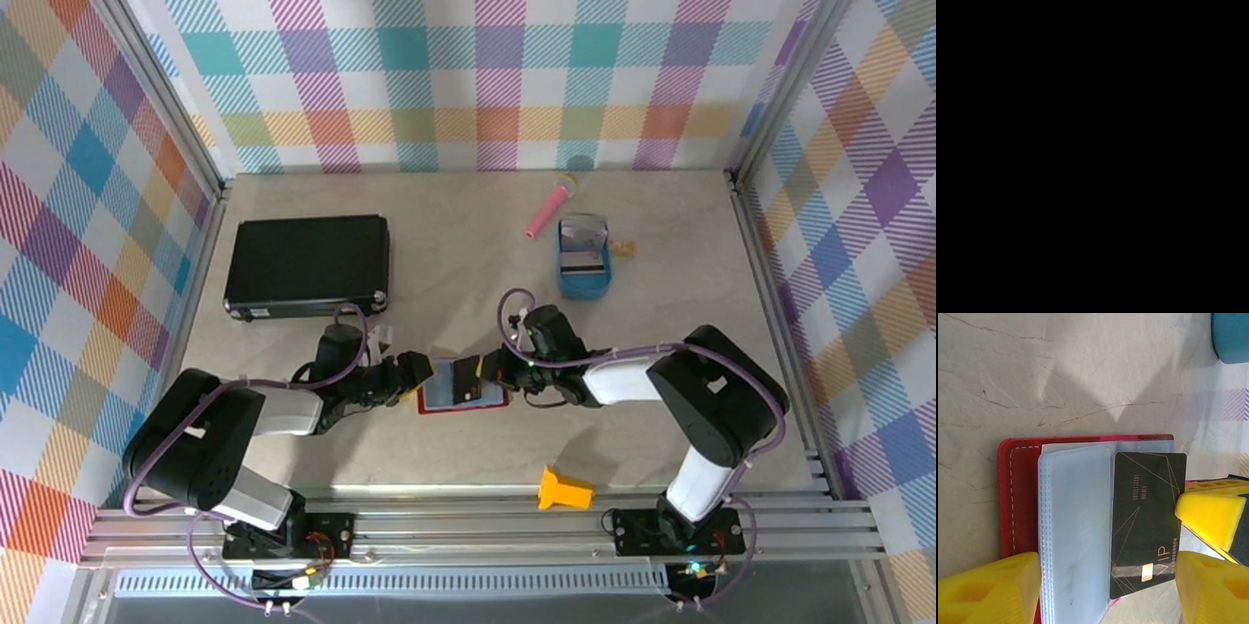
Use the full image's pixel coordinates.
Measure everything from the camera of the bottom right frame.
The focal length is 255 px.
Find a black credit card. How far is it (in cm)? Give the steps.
Position in the image: (1148, 520)
Edge pixels: (1145, 587), (1150, 453)
Apparent size = √((1150 − 1145)² + (587 − 453)²) = 134 px
Real size ≈ 8.4 cm
Depth = focal length × real size / apparent size = 255 × 8.4 / 134 = 16.0 cm
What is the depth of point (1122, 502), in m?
0.141
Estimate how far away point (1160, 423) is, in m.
0.201
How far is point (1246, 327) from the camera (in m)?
0.278
